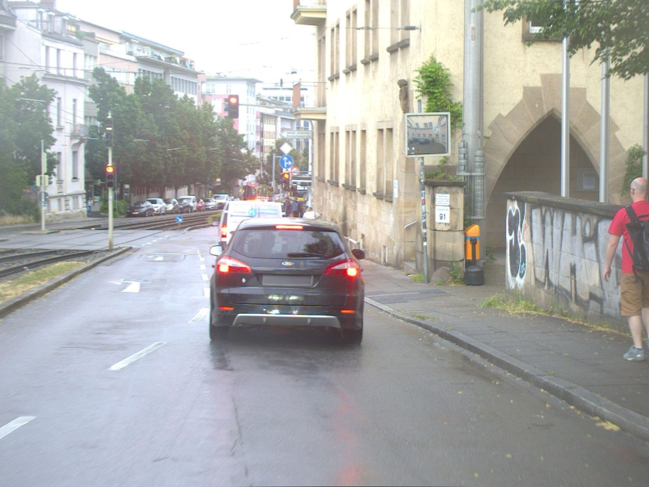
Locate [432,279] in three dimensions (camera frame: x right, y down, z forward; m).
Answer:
(2.41, 0.80, 30.88)

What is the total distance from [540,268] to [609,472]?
40.5ft

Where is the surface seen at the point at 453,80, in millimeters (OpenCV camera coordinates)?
(2830, -3557, 30465)

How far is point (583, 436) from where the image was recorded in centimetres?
1085

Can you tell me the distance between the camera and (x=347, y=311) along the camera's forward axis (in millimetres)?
15323

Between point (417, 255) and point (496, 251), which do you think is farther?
point (417, 255)

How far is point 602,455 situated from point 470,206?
19.3m

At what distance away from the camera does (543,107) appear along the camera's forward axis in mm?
31005

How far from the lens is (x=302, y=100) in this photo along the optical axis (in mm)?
59109

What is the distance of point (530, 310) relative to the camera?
21.5 meters

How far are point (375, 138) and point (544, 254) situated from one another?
2164cm

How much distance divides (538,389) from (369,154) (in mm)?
30132

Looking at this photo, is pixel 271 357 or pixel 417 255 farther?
pixel 417 255

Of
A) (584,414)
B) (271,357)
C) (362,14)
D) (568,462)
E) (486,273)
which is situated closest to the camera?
(568,462)

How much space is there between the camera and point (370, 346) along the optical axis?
15956mm

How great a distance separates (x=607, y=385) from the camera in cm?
1264

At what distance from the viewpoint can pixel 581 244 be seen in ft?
61.8

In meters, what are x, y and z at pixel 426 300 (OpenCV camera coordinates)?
(1.91, 1.06, 25.95)

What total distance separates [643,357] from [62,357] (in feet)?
20.4

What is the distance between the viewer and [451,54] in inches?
1211

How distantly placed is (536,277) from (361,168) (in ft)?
83.5

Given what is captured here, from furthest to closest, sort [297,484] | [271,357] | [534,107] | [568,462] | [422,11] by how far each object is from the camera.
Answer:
1. [422,11]
2. [534,107]
3. [271,357]
4. [568,462]
5. [297,484]

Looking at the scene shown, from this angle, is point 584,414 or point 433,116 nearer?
point 584,414
